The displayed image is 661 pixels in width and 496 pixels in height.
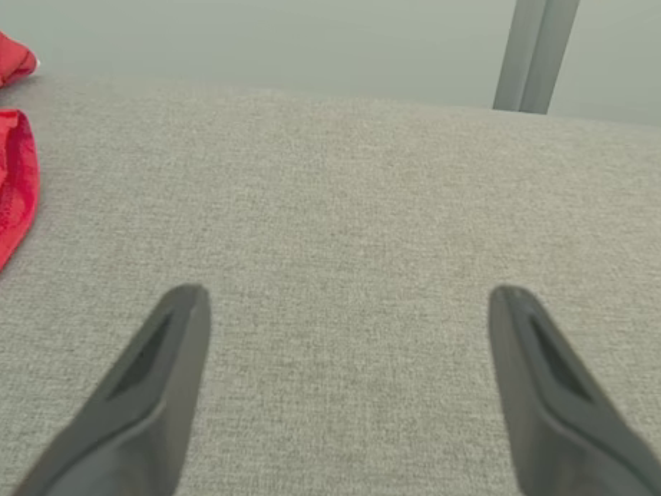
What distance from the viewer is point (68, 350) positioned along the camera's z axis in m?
0.245

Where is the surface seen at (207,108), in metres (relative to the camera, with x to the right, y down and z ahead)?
(-0.077, -0.087, 0.436)

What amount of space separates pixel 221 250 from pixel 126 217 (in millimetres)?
50

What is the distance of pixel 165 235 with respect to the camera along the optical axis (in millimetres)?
305

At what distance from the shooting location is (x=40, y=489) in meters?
0.070

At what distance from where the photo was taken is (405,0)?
2.455 ft

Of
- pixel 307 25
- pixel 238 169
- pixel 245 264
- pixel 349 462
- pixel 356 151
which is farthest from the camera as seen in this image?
pixel 307 25

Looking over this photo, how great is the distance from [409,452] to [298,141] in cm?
22.0

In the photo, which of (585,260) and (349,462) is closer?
(349,462)

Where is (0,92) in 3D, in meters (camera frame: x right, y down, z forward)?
(-0.208, -0.098, 0.440)

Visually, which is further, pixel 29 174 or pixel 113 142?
pixel 113 142

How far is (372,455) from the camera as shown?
222mm

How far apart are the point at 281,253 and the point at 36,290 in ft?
0.327

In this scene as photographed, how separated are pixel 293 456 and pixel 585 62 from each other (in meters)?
0.702

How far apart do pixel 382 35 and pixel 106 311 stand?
58.4 cm

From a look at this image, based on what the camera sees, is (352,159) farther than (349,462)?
Yes

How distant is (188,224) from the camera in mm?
314

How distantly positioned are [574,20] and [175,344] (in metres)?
0.780

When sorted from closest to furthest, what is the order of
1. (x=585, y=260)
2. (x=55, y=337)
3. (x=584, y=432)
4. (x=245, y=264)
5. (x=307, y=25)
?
(x=584, y=432) < (x=55, y=337) < (x=245, y=264) < (x=585, y=260) < (x=307, y=25)

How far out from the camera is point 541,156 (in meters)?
0.414

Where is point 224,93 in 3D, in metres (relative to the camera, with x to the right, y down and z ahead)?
(-0.071, -0.102, 0.467)

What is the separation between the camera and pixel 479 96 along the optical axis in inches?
31.62

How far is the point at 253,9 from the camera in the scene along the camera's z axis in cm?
75.7
